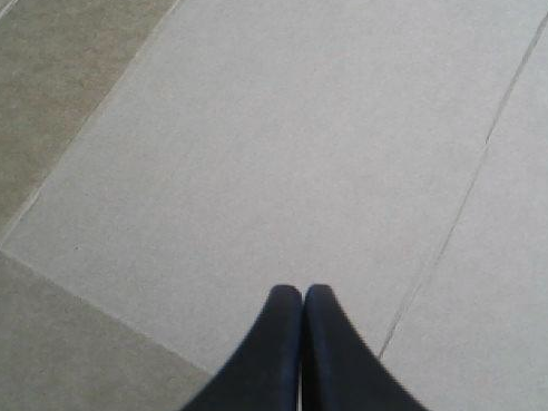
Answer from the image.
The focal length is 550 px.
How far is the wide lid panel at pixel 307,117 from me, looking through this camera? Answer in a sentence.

The distance from the camera to the wide lid panel at pixel 307,117 is 11.6 in.

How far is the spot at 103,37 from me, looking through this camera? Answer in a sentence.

The distance from the camera to the spot at 103,37 is 12.2 in.

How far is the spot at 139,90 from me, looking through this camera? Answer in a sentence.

The distance from the camera to the spot at 139,90 is 11.8 in.

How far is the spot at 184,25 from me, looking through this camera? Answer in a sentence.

The distance from the camera to the spot at 184,25 is 12.3 in.

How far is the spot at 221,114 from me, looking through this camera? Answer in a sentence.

The distance from the camera to the spot at 221,114 is 11.7 in.

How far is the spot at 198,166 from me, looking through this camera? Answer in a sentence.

The distance from the camera to the spot at 198,166 is 11.3 in.

